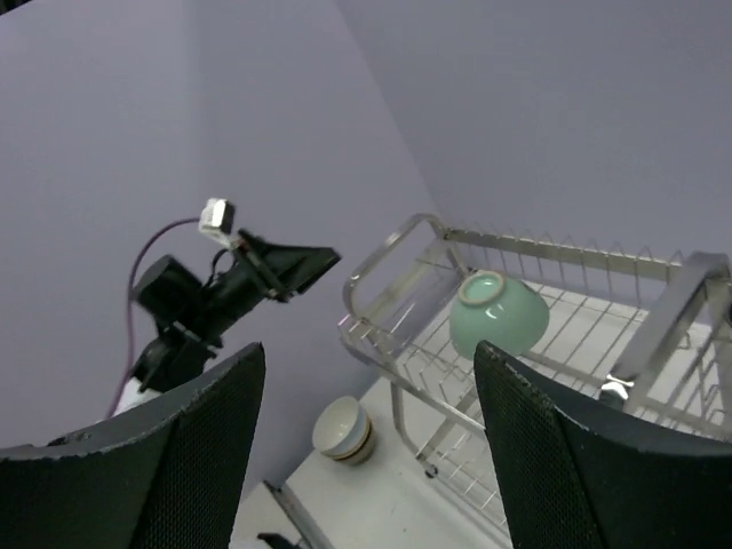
1. Need depth of pixel [12, 177] from the camera.
(1) 129.0 cm
(2) 64.2 cm
(2)
2. How much distance separates the camera from pixel [30, 340]?
(1) 278.4 cm
(2) 139.0 cm
(3) 557.8 cm
(4) 69.4 cm
(4)
3. Checking: how far is pixel [510, 222] from my camera right now?
(1) 60.1 cm
(2) 98.1 cm
(2)
4. What's the camera depth reading for pixel [221, 150]?
(1) 79.4 cm
(2) 51.5 cm
(3) 122.4 cm
(1)
5. How far is pixel [221, 150] to pixel [510, 222]?
(1) 60.7 cm
(2) 30.6 cm
(1)
6. How far back from the lens is pixel [690, 184]?
(1) 30.3 cm
(2) 137.7 cm
(3) 64.7 cm
(3)
